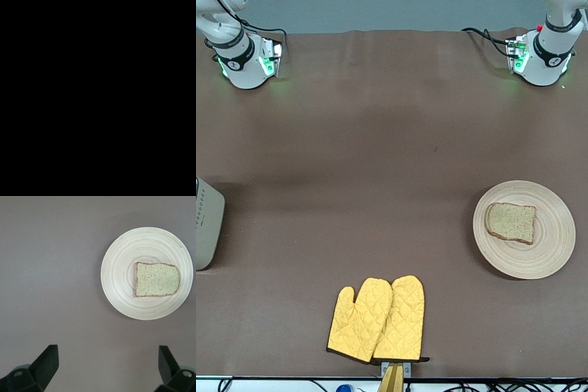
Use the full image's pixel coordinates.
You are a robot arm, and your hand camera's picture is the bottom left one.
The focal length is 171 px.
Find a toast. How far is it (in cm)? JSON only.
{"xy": [157, 279], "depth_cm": 56.1}
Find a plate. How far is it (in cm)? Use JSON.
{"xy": [122, 271], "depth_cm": 57.5}
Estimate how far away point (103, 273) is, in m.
0.558
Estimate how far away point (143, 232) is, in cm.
54.3
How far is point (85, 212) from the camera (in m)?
0.573
